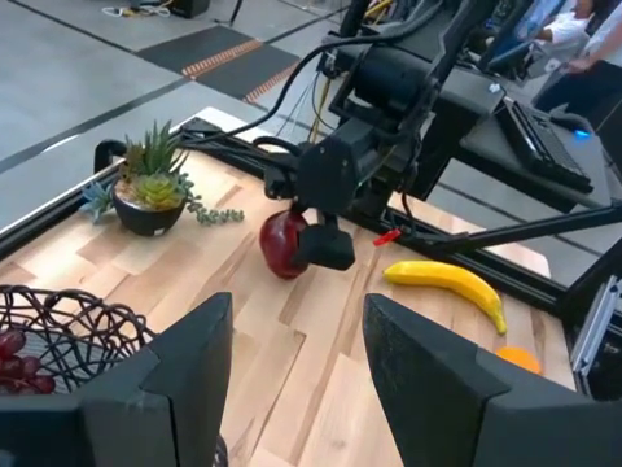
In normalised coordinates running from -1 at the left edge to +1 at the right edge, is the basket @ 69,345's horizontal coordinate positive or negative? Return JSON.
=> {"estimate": "negative"}
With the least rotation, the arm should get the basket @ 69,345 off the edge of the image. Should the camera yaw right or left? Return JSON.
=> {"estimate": "right"}
